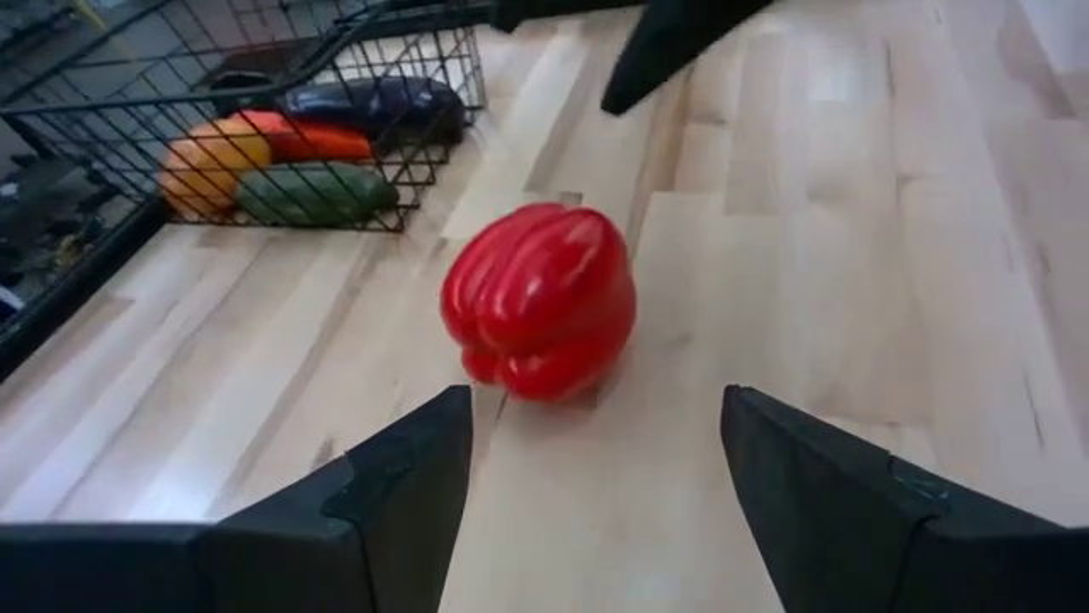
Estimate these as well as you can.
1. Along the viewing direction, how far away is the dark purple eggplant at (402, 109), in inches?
16.7
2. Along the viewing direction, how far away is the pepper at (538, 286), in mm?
205
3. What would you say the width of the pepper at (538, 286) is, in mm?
80
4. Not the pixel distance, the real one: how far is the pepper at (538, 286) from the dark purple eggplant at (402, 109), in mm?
285
